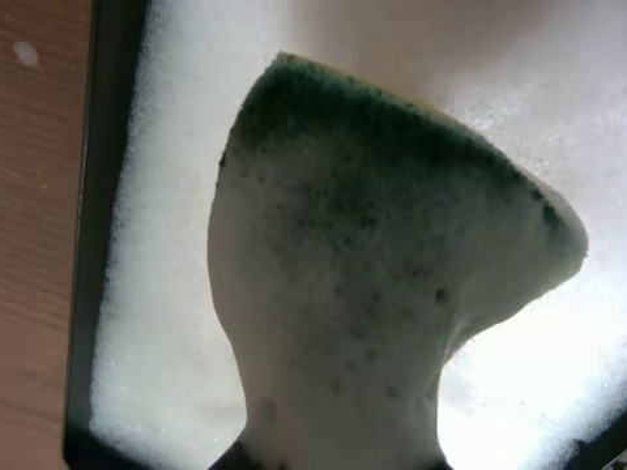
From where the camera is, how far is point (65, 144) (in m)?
0.158

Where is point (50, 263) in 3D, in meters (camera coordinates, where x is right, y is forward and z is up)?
(-0.114, 0.188, -0.012)

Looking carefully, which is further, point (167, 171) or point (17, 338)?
point (17, 338)

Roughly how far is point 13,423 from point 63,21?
0.770 ft

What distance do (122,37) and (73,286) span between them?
0.361ft

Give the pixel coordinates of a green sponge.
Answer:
(383,261)

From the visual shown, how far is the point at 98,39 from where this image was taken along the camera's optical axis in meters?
0.134

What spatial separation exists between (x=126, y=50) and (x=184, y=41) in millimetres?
20

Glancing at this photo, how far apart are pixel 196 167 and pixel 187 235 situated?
1.04 inches

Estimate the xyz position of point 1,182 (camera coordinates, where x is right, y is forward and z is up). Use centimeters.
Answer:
(-12.2, 17.1, 2.1)

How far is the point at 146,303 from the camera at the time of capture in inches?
6.69

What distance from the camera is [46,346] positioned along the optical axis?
0.216 meters

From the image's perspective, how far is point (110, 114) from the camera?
5.50 inches

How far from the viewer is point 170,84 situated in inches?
5.12

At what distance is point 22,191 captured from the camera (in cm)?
17.1

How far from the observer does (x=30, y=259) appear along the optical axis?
188 millimetres

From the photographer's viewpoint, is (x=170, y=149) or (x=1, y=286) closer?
(x=170, y=149)
